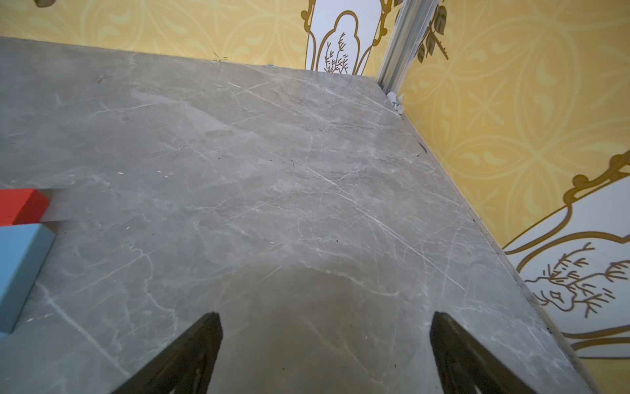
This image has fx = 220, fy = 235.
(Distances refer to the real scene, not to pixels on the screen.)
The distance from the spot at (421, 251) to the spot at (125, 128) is thirty-three centimetres.
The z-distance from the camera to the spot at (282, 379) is fourteen centimetres.
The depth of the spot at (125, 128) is twenty-three centimetres.
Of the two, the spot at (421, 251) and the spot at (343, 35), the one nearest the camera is the spot at (421, 251).
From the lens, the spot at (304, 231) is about twenty centimetres away.
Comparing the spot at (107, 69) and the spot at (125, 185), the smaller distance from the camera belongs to the spot at (125, 185).
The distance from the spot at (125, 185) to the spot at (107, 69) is twenty centimetres.
